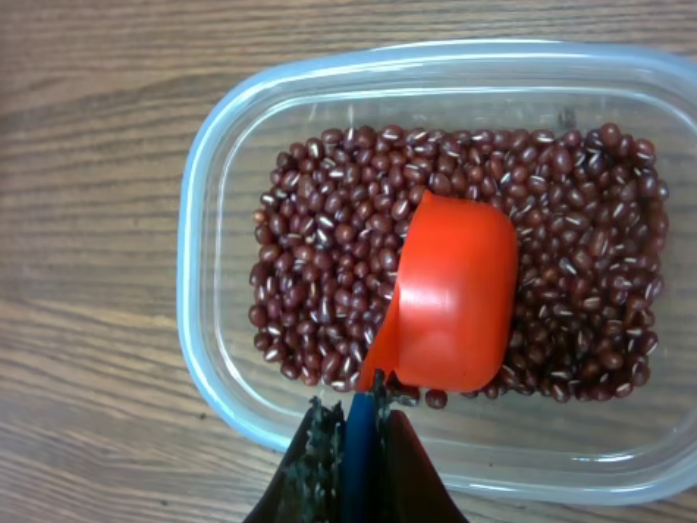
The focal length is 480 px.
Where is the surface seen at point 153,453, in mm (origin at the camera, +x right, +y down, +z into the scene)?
(-98, 96, 243)

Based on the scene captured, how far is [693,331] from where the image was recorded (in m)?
0.169

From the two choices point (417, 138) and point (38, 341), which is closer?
point (417, 138)

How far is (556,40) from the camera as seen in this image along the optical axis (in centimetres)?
18.1

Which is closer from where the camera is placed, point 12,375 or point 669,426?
point 669,426

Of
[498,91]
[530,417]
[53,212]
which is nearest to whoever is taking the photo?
[498,91]

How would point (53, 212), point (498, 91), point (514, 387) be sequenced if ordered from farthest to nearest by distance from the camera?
point (53, 212)
point (514, 387)
point (498, 91)

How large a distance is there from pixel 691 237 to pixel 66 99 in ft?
0.976

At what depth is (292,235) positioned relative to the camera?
16.5cm

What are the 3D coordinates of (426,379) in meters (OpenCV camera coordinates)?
(0.022, 0.034, 0.135)

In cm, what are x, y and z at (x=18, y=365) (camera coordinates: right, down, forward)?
(-18.1, 5.7, 26.9)

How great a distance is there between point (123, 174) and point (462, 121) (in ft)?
0.578

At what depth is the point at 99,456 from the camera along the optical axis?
9.99 inches

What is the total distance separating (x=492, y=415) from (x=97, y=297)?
0.202 meters

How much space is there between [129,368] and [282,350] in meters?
0.122

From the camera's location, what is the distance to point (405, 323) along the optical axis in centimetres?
12.9

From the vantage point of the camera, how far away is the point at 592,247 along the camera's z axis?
145 mm

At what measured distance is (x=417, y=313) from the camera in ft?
0.418

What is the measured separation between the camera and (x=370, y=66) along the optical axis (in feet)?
0.424

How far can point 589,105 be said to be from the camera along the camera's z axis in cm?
12.9

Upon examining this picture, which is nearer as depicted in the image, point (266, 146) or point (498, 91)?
point (498, 91)

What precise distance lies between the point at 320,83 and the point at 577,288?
0.100 meters

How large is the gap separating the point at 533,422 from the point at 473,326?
0.284 feet
